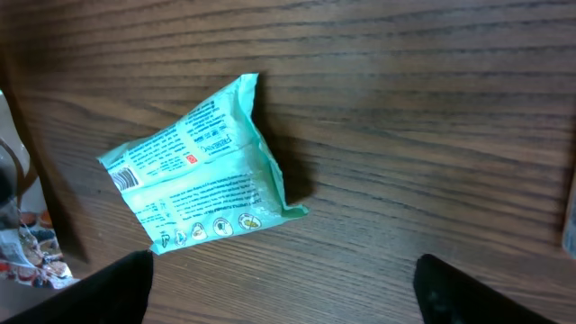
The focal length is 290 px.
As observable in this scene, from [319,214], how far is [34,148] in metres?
0.229

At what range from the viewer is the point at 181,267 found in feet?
0.742

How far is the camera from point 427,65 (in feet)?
0.407

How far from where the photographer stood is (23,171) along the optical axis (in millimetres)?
225

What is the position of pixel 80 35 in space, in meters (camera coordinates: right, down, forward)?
(-0.124, -0.075, 0.174)

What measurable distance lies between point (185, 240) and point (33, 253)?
0.512 ft

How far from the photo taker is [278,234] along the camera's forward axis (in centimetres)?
18.3

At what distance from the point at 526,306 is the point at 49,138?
0.323 m

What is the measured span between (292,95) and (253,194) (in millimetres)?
54

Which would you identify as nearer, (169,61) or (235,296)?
(169,61)

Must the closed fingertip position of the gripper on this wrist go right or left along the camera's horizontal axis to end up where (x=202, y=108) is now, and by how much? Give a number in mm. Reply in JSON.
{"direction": "left", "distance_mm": 41}

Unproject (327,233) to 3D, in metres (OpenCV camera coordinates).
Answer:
(0.024, 0.043, 0.172)

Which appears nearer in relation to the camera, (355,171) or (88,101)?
(355,171)

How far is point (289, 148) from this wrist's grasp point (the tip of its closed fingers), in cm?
7.6

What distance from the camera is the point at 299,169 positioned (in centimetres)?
16.2

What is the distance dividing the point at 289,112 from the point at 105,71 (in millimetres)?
120

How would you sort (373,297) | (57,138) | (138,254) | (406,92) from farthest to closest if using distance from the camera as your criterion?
(57,138) → (373,297) → (406,92) → (138,254)

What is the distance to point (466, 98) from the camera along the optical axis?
0.124 m

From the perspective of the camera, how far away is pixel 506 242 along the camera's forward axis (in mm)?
141

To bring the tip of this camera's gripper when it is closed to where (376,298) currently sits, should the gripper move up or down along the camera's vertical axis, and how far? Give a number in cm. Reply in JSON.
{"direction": "down", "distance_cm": 4.9}

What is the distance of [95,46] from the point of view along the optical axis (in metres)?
0.174

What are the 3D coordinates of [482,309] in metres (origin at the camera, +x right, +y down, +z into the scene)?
(0.043, 0.032, 0.063)

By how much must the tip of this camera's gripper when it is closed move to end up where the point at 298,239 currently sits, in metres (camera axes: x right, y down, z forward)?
(0.008, 0.014, 0.085)

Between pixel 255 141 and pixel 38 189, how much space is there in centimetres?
20.7

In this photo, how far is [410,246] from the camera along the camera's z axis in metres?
0.158

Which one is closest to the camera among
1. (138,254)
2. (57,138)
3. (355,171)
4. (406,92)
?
(138,254)

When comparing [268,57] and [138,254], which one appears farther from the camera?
[268,57]
